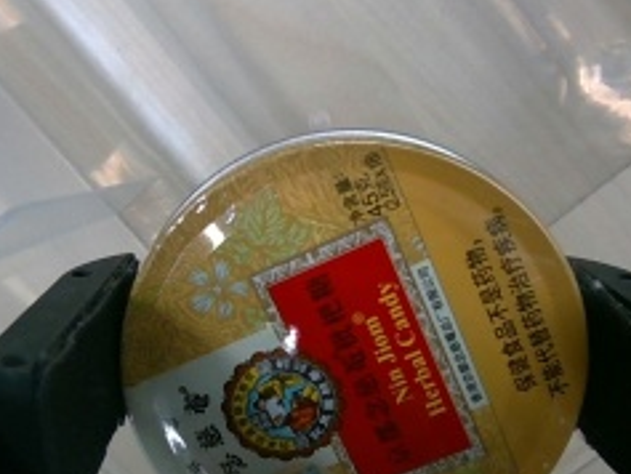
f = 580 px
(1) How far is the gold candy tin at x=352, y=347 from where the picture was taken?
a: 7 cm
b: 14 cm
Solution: a
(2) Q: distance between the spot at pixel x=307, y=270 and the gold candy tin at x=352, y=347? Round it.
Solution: 1 cm
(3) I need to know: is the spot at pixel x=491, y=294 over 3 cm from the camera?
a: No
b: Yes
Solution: b
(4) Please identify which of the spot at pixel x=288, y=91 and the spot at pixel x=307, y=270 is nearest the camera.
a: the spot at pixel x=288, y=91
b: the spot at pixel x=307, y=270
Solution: b
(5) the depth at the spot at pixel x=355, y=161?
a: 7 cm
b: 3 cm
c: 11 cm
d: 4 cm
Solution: a
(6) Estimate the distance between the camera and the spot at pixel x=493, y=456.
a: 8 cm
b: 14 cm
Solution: a
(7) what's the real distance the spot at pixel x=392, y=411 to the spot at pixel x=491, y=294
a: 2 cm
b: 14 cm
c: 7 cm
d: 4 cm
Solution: a
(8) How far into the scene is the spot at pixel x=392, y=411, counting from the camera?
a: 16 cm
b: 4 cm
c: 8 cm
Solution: c
